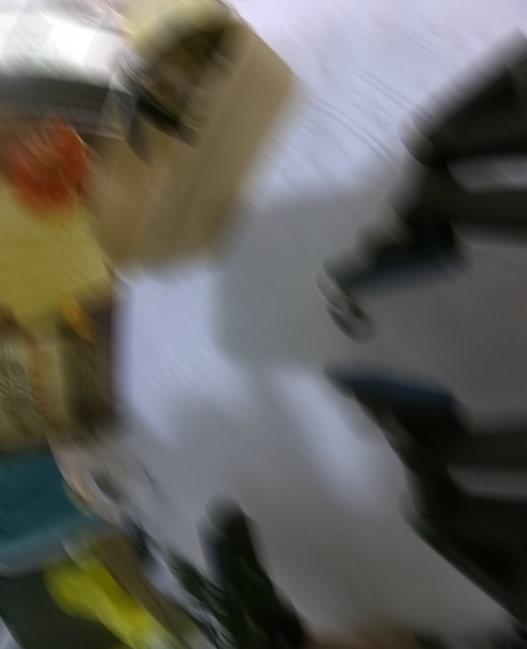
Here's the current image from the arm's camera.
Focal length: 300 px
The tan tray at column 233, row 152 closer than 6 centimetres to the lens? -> no
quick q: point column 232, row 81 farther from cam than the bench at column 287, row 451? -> no
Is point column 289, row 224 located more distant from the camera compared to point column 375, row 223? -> yes
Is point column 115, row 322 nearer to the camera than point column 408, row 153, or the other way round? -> point column 408, row 153
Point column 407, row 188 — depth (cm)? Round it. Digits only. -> 10
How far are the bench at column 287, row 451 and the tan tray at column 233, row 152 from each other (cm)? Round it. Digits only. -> 16
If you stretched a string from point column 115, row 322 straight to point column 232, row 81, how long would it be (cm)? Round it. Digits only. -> 25
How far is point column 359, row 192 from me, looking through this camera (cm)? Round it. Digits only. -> 12
